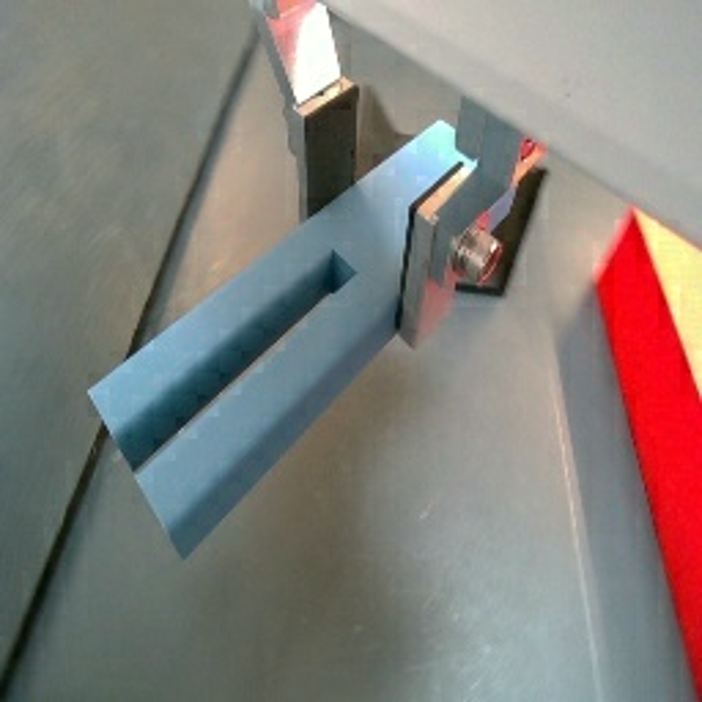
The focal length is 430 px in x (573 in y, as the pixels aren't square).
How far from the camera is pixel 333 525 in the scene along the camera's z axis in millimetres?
214

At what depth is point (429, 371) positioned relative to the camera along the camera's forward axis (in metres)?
0.257

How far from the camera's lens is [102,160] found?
0.266 m

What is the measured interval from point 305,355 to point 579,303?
9.12 inches

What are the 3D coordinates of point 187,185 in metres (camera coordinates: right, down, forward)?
(-0.112, -0.092, 0.310)

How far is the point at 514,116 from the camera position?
6.8 centimetres

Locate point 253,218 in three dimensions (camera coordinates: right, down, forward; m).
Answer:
(-0.065, -0.075, 0.315)

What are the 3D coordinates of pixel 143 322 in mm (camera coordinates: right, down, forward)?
(-124, -15, 266)

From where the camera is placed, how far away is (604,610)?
0.199 meters

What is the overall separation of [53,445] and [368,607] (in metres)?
0.162

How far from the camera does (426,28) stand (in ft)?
0.237

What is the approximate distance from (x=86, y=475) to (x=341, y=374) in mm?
165

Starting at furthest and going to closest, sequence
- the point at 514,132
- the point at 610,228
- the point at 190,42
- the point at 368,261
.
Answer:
the point at 190,42
the point at 610,228
the point at 368,261
the point at 514,132

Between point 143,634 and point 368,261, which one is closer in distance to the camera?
point 368,261

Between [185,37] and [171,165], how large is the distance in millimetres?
107

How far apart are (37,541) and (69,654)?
0.132 ft

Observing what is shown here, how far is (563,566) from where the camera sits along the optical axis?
0.680 feet

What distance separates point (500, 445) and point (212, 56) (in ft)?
1.097

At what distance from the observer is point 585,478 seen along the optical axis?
22.8 cm

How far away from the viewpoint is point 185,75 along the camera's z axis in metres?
0.339

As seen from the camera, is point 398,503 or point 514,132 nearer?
point 514,132

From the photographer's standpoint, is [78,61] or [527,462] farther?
[78,61]

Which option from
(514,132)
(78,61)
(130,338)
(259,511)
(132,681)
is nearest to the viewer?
(514,132)
